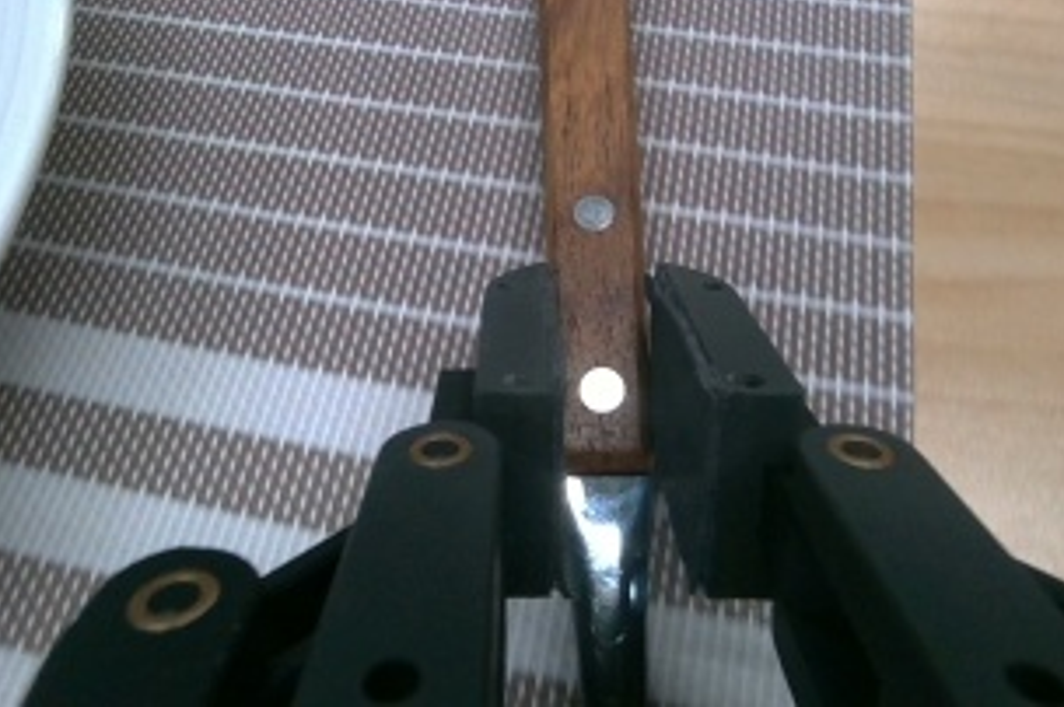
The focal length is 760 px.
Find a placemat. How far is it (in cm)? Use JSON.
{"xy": [285, 208], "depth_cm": 12.8}
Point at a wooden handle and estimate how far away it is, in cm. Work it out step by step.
Position in the image: (593, 159)
Edges: (549, 197), (640, 193)
Size in pixels = √((640 − 549)² + (197 − 193)²) = 91 px
True size ≈ 1.2 cm
Depth = focal length × true size / size in pixels = 760 × 1.2 / 91 = 10.0 cm
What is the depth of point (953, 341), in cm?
11.5
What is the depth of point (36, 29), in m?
0.101
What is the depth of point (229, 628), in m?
0.053
